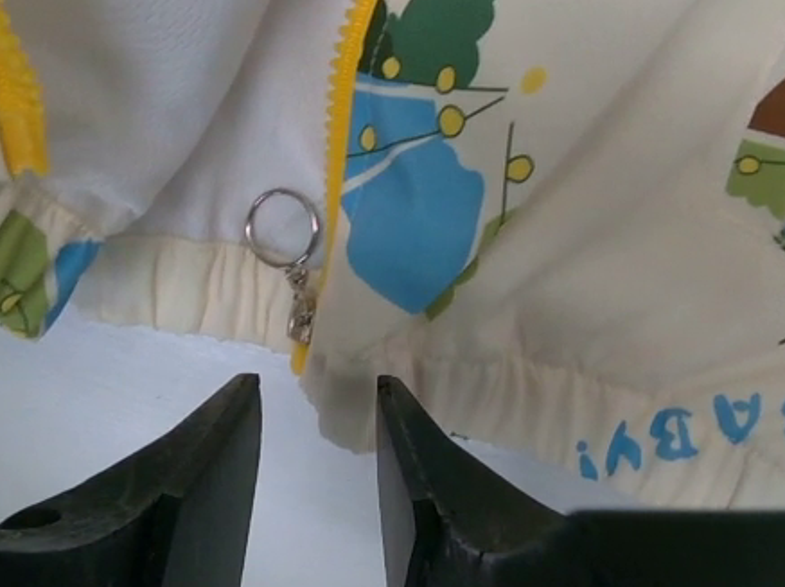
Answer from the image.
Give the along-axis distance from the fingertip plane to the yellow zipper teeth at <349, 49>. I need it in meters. around 0.055 m
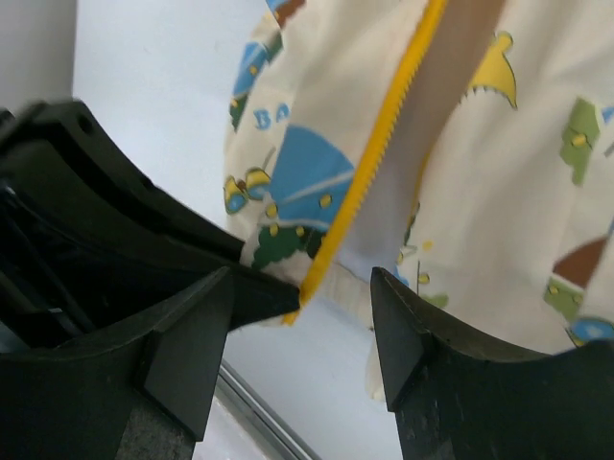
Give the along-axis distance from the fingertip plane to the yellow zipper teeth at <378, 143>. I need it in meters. around 0.045 m
